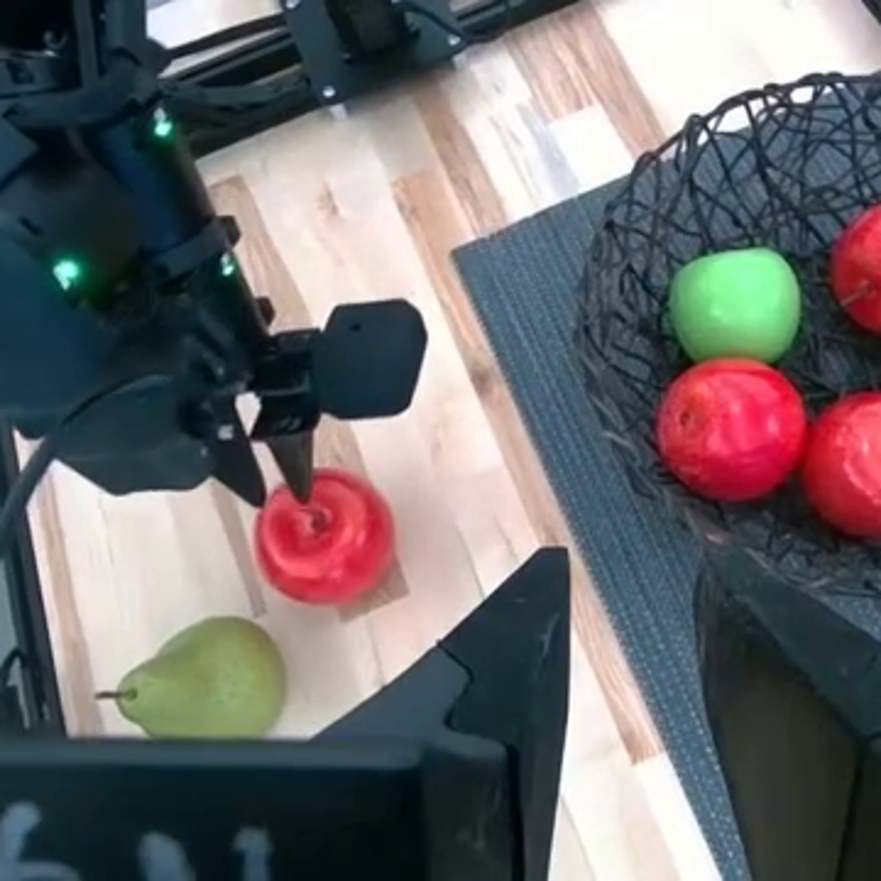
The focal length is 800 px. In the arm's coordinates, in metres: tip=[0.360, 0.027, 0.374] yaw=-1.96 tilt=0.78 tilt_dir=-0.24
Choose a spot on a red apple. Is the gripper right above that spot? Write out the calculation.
Red apple: at (730, 414)
Going straight down, the gripper lands at: (674, 737)
Offset right in the image: about 0.040 m
Offset up in the image: about 0.159 m
Image right, in the arm's axes = (cos(yaw), sin(yaw)) = (cos(-1.96), sin(-1.96)) = (-0.379, -0.925)
Image up, in the arm's axes = (-sin(yaw), cos(yaw)) = (0.925, -0.379)
Move = offset right * image right + offset up * image up = 0.040 * (-0.379, -0.925) + 0.159 * (0.925, -0.379) = (0.132, -0.097) m
Goal = tip + move = (0.360, 0.027) + (0.132, -0.097) = (0.492, -0.070) m
Length of the move = sqrt(0.132^2 + (-0.097)^2) = 0.164 m
Lined up (within 0.02 m)? 0.164 >= 0.02, so no
